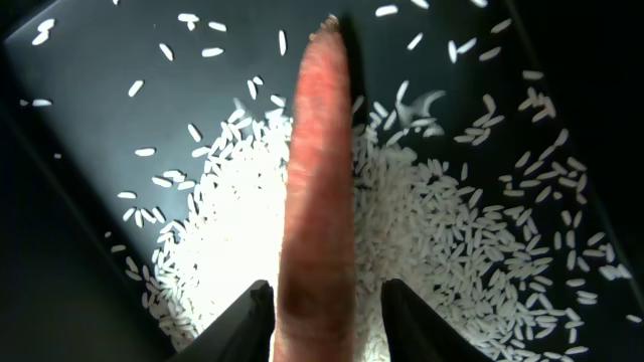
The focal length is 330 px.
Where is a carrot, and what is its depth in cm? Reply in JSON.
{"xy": [316, 290], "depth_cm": 9.3}
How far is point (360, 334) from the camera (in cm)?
12.5
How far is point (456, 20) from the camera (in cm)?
10.3
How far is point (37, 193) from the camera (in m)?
0.118
